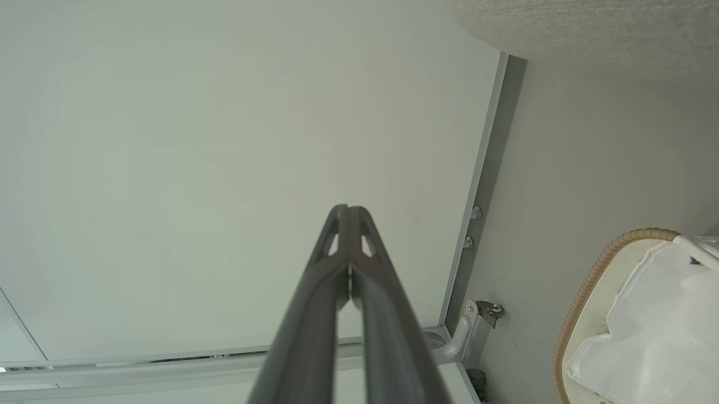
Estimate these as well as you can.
distance from the surface at (623,281) to the surface at (6,369) is roughly 140.8 cm
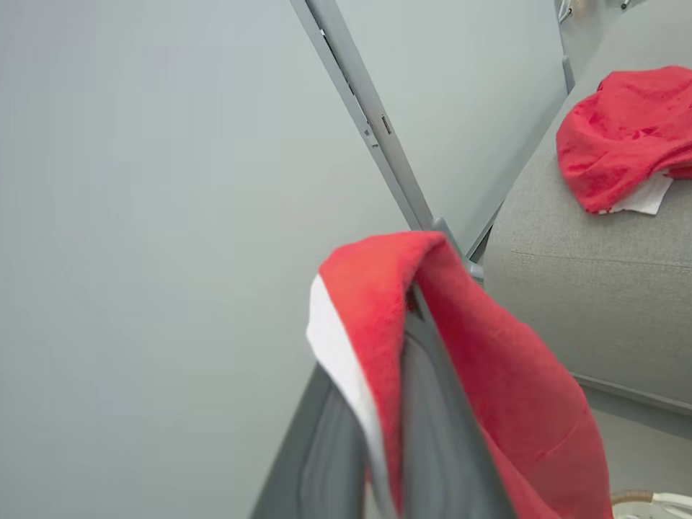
distance from the surface at (677,356) to the surface at (34,419) is roughly 76.9 cm
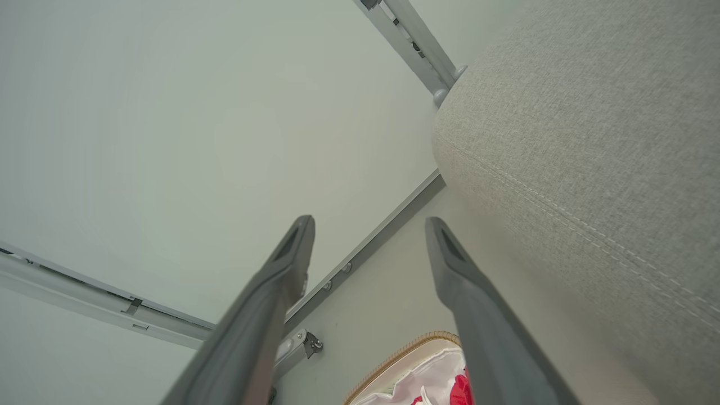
distance from the surface at (451,119) to the surface at (176,151) is roughly 61.8 cm
